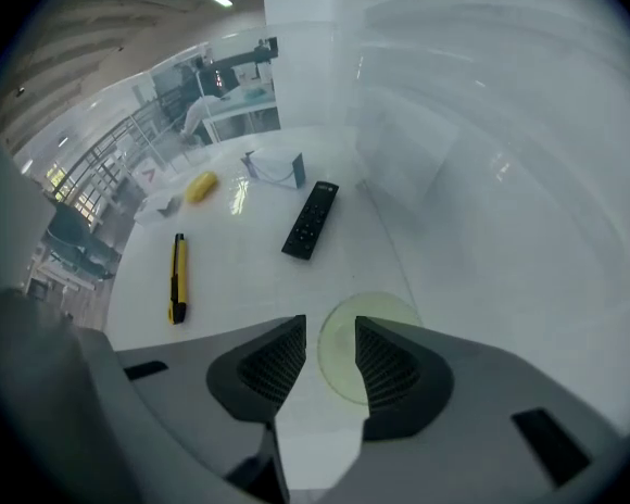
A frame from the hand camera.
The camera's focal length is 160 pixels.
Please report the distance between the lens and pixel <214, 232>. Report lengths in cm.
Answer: 27.0 centimeters from the camera.
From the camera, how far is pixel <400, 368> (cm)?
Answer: Roughly 6.2 centimeters.
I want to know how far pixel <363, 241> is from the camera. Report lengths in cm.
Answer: 23.8 centimeters or so.
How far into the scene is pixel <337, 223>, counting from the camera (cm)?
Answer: Roughly 25.6 centimeters.
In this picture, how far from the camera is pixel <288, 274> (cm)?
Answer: Estimated at 22.7 centimeters.
